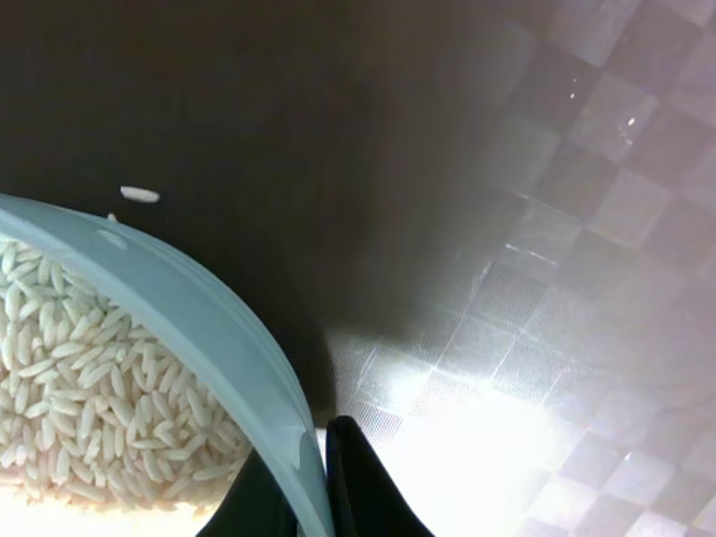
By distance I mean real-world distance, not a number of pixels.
From the spot at pixel (23, 403) to the spot at pixel (30, 196) it is 4 cm.
From the spot at pixel (506, 72) to the spot at pixel (464, 318) it is 5 cm.
From the spot at pixel (151, 308) to the spot at pixel (527, 330) it is 7 cm.
The spot at pixel (506, 72) has a depth from the camera of 9 cm.
The photo places the spot at pixel (424, 366) at a depth of 10 cm.
